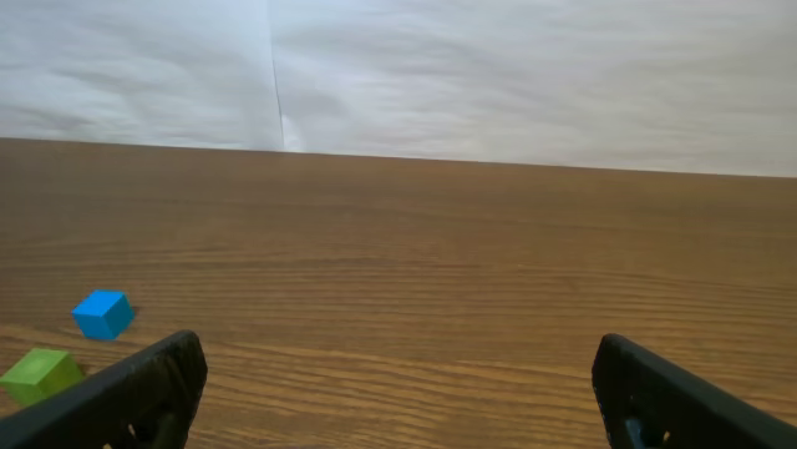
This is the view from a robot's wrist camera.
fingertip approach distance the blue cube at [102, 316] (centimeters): 16.2
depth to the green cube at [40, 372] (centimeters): 26.1
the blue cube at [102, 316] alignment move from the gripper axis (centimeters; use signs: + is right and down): [-22.7, 13.1]
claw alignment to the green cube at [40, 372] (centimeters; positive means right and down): [-23.2, 13.2]
